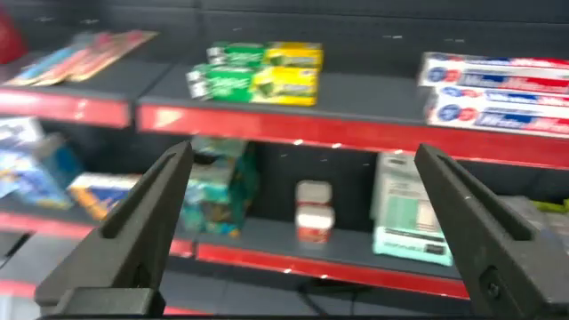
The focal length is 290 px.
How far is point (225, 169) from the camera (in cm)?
61.8
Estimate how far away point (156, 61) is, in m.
0.54
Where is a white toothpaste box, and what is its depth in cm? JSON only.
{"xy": [463, 107], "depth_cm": 36.3}
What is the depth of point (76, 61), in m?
0.52
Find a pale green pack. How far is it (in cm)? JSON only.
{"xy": [407, 234], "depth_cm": 66.4}
